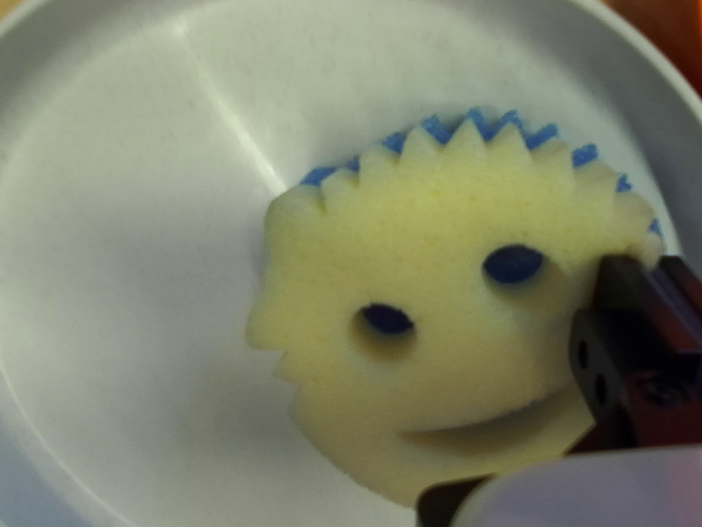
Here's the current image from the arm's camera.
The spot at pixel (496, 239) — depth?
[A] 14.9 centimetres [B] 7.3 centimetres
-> [A] 14.9 centimetres
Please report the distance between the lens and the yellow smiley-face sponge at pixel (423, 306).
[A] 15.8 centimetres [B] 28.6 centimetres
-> [A] 15.8 centimetres
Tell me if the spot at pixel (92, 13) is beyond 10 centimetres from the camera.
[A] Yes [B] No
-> [A] Yes
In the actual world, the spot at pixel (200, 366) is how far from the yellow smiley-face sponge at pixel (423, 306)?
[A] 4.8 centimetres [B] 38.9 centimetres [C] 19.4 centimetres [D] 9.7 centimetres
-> [D] 9.7 centimetres
